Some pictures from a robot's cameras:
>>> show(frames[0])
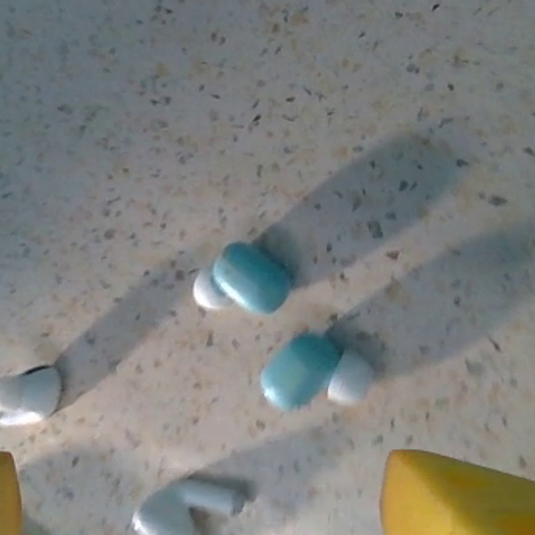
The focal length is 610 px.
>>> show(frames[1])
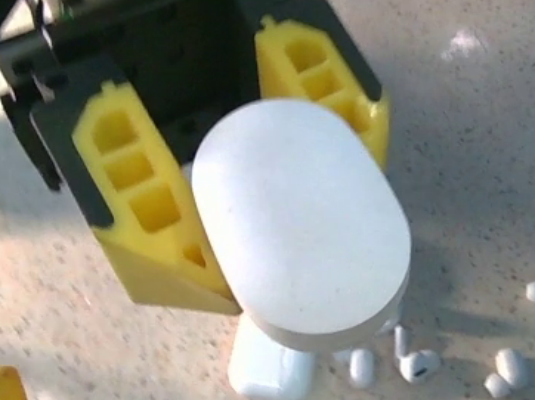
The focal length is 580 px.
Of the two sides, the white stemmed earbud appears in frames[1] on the right.
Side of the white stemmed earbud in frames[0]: left.
